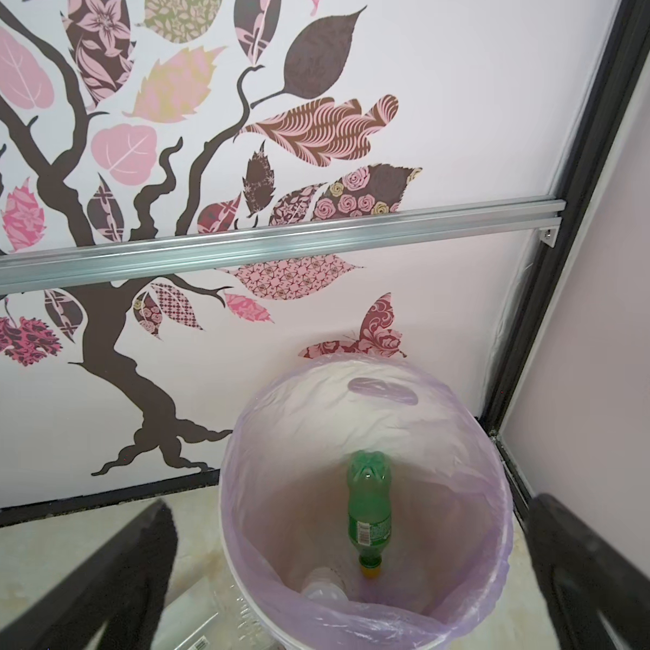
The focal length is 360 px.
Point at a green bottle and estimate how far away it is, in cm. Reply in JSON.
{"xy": [370, 472], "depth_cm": 49.5}
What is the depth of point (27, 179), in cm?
36.5
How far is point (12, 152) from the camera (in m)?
0.348
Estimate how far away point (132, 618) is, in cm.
8.0
